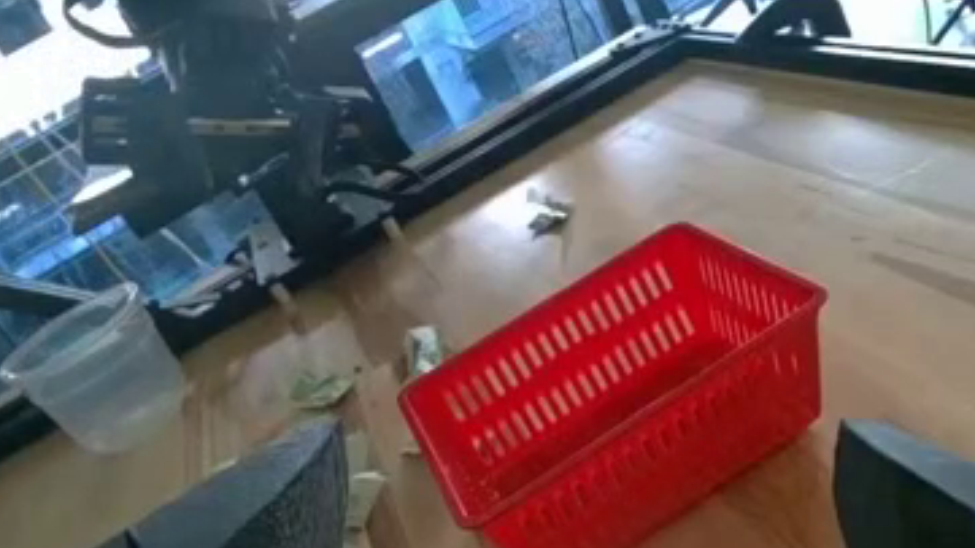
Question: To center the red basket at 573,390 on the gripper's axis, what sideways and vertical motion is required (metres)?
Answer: 0.017 metres to the right, 0.122 metres down

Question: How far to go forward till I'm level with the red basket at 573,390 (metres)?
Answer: 0.264 metres

